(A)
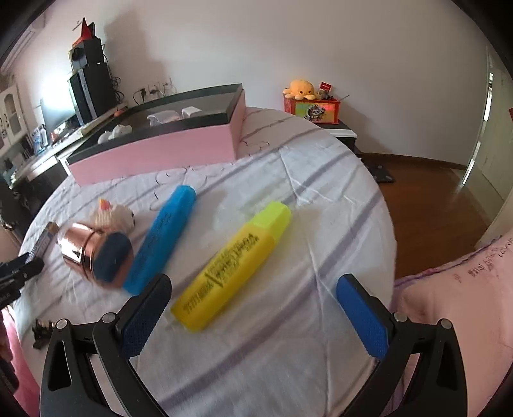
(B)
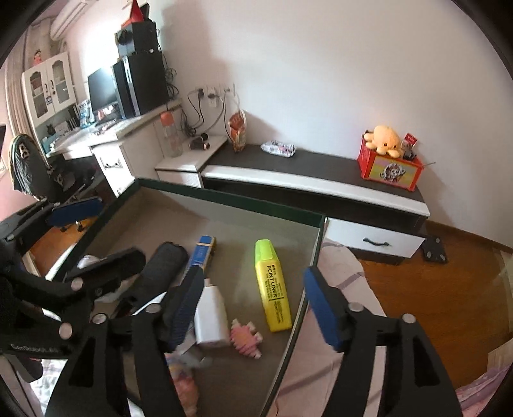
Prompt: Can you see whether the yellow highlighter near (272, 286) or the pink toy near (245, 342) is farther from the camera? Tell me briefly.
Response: The yellow highlighter is deeper.

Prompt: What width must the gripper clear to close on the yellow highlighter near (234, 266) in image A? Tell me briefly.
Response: It measures about 25 mm.

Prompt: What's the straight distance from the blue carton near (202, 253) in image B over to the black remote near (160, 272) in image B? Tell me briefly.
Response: Around 55 mm.

